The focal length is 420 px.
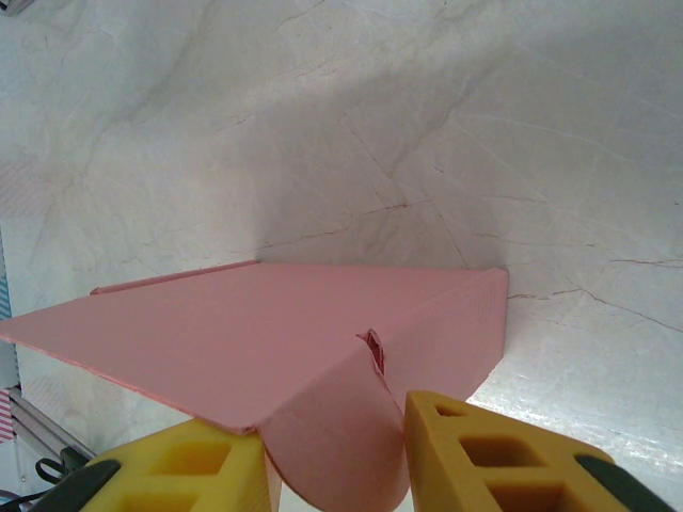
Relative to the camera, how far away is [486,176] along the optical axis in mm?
177

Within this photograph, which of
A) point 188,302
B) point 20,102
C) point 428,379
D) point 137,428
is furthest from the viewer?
point 20,102

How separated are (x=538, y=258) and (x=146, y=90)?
0.304 m

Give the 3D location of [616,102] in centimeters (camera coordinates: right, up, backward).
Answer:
(9.9, 5.5, -14.7)

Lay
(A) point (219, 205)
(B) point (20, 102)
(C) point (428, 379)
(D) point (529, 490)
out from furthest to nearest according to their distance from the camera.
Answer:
1. (B) point (20, 102)
2. (A) point (219, 205)
3. (C) point (428, 379)
4. (D) point (529, 490)

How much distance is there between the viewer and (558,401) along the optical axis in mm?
170

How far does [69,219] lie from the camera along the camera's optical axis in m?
0.434

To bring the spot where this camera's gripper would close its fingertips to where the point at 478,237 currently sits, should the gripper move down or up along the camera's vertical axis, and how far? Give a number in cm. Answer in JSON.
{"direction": "up", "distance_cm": 4.4}

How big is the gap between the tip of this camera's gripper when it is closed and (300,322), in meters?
0.032

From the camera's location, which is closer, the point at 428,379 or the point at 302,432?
the point at 302,432

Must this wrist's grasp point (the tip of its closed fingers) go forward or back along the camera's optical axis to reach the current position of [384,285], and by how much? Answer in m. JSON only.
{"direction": "forward", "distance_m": 0.066}

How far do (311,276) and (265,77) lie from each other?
12.8 centimetres

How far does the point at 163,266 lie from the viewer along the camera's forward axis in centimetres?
33.6

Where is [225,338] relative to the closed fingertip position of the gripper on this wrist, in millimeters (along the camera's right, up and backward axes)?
(-31, 14, -17)

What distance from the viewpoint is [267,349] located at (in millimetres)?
99

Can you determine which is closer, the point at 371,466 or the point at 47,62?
the point at 371,466

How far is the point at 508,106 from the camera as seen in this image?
168 millimetres

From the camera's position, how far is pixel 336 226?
227 millimetres

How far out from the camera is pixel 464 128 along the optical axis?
0.590 feet

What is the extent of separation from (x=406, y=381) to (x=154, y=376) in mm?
60

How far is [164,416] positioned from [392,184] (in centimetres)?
29.6

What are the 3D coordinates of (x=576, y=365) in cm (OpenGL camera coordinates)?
(9.5, -4.3, -16.5)

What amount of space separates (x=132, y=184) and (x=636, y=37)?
1.128ft

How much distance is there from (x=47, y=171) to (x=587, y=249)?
0.515 meters

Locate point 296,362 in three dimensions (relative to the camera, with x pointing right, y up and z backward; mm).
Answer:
(-9, -22, -89)

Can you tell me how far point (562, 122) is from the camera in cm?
15.8

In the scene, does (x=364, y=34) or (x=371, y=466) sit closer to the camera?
(x=371, y=466)
